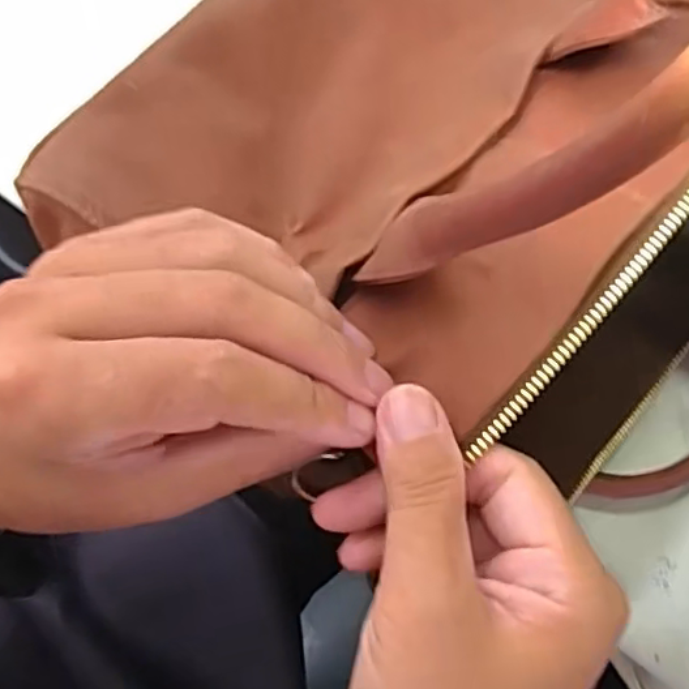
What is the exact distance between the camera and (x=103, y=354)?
0.201m

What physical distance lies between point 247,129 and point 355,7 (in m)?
0.070

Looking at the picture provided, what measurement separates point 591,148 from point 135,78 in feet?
0.616

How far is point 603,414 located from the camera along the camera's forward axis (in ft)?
1.170

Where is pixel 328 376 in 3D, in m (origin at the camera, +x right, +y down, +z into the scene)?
(-0.003, 0.010, 0.217)

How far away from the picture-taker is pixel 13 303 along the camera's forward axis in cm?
20.8

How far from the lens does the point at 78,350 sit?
0.662ft

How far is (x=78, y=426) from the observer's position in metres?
0.197

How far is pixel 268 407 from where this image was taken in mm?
204

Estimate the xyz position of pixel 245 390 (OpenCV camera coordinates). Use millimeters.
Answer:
(-23, 13, 201)

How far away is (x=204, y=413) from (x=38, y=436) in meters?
0.039

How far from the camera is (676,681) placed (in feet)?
0.961

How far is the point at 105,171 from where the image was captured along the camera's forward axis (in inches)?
11.51

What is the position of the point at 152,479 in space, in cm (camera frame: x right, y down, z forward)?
(-5.3, 4.1, 23.0)

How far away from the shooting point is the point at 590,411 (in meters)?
0.360

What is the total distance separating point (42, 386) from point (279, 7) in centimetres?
19.2

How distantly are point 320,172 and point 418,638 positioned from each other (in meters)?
0.191
